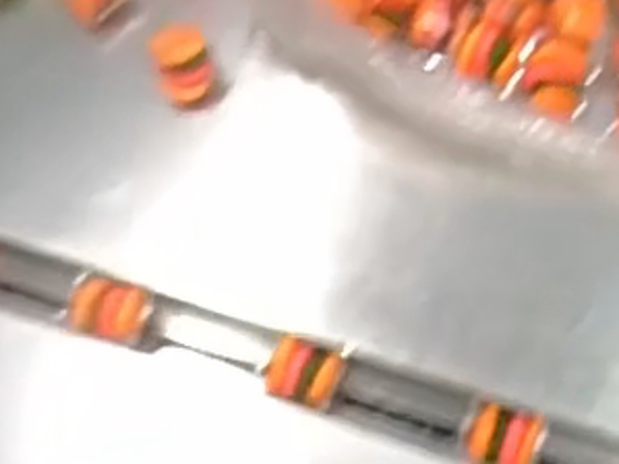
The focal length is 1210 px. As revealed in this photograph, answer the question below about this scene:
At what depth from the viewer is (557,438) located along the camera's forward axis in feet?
1.93

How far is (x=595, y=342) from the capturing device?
1.928 feet

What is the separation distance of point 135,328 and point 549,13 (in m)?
0.26

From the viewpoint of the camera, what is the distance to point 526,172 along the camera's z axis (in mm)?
605

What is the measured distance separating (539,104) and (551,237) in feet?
0.23

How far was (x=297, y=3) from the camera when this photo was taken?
61.9 centimetres

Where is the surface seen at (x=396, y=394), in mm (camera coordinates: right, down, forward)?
(43, 81, 599)

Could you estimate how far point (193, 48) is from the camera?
639 mm

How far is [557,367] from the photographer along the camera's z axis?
0.58 metres

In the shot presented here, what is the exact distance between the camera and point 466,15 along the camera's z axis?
0.64 meters

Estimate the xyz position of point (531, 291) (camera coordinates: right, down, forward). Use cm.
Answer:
(11.1, 2.9, 59.7)

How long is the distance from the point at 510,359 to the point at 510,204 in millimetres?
79

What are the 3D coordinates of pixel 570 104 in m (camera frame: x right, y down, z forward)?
(0.133, -0.066, 0.613)

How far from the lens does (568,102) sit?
0.61 meters

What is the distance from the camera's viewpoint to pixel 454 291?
0.61 meters

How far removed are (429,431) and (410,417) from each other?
12 mm
